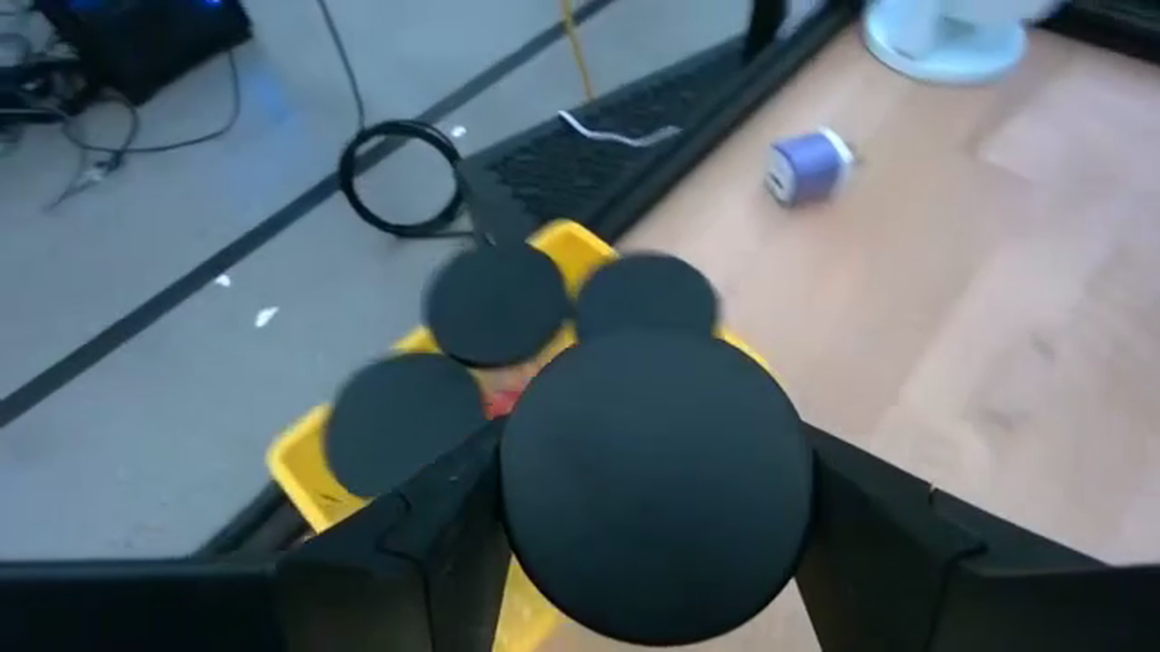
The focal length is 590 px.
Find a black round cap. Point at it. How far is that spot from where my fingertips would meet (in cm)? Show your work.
Where the fingertips would meet: at (639, 434), depth ≈ 11.0 cm
Black round cap: at (658, 459), depth ≈ 8.2 cm
Ahead = object depth − fingertip depth = 8.2 − 11.0 = -2.8 cm
Right of the fingertips ≈ 0.0 cm
Down from the fingertips ≈ -0.1 cm
Total distance = √(ahead² + right² + down²) = √((-2.8)² + 0.0² + (-0.1)²) = 2.8 cm
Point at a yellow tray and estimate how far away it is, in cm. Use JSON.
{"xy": [566, 241], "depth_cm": 25.7}
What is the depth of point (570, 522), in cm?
8.1
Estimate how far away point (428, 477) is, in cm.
7.9
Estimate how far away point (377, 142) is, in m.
1.49
